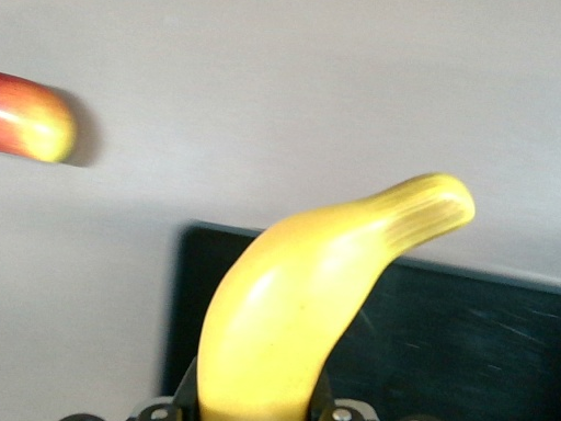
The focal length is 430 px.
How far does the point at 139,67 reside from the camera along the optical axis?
0.366 metres

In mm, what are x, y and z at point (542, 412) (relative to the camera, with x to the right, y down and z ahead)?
(200, 154, 309)

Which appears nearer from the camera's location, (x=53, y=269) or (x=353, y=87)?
(x=353, y=87)

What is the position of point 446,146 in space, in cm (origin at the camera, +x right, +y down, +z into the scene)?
(12.5, -4.8, 32.1)

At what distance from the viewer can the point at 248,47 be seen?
0.348 metres

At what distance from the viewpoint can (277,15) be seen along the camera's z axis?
34.3 cm

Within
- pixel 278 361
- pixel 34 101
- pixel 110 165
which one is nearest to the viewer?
pixel 278 361

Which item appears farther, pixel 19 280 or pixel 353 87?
pixel 19 280

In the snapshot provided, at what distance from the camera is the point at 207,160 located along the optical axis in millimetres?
357

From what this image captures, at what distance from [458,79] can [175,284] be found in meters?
0.279

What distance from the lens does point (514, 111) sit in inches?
12.28

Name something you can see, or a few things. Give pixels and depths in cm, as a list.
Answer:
- box [479, 339]: 31.7 cm
- banana [304, 329]: 11.9 cm

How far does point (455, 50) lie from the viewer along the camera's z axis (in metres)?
0.319

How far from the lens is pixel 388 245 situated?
0.127 m

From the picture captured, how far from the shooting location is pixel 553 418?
1.010ft

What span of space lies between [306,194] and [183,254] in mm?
117

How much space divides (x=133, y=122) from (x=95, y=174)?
0.190ft

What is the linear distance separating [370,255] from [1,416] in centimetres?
45.1
